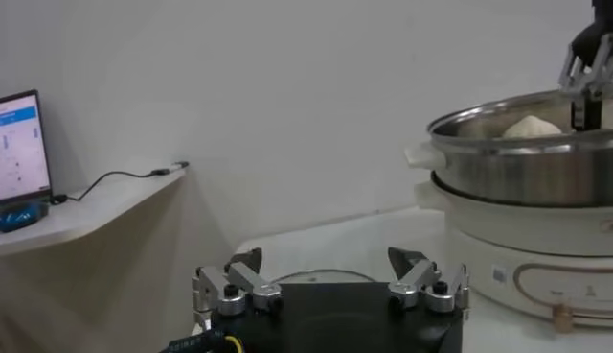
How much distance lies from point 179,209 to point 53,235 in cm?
35.5

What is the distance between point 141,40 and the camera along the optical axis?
0.676 metres

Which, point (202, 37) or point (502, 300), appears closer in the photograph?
point (502, 300)

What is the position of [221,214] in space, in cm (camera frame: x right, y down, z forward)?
(-21.6, 8.5, 77.2)

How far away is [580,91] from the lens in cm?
28.2

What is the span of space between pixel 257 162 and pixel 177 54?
0.951ft

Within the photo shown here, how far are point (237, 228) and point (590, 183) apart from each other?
2.205 ft

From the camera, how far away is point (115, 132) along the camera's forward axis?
0.733 metres

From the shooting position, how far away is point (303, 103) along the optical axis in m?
0.690

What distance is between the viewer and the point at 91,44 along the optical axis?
685 millimetres

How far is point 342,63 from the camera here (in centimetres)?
66.4

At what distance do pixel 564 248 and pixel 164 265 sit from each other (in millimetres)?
829

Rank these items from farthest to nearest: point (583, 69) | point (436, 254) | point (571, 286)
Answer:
point (436, 254)
point (571, 286)
point (583, 69)

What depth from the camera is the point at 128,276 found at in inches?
32.84

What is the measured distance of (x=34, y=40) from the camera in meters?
0.690

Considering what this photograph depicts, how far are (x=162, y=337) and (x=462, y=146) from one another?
0.928 meters

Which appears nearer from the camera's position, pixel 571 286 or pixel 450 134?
pixel 571 286

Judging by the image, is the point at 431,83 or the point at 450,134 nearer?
the point at 450,134

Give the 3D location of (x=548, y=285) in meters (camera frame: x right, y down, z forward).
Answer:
(0.251, 0.111, 0.327)

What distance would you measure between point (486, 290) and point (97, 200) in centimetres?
65.3

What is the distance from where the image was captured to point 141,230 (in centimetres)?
79.6

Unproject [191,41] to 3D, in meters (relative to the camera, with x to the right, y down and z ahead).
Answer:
(-0.254, -0.295, 0.671)

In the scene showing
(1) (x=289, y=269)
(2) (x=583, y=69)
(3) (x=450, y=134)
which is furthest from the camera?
(1) (x=289, y=269)
